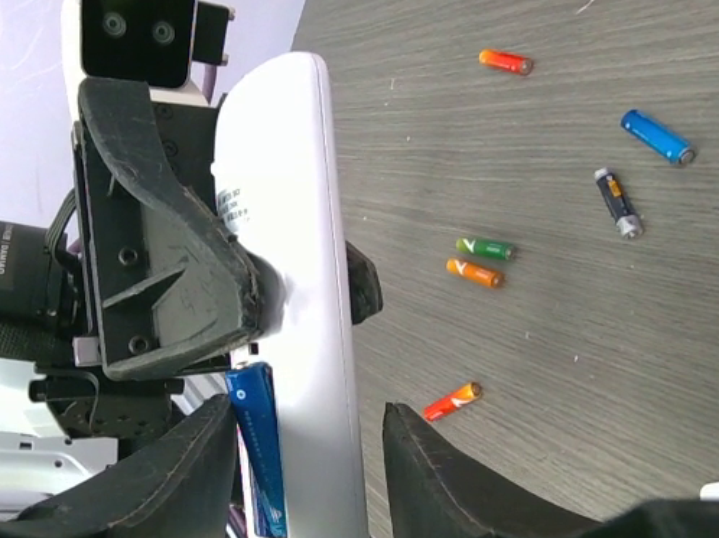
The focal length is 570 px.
Which way is the blue battery from the gripper, left or right?
left
Is the remote inside 2 centimeters of the manipulator's finger tips?
no
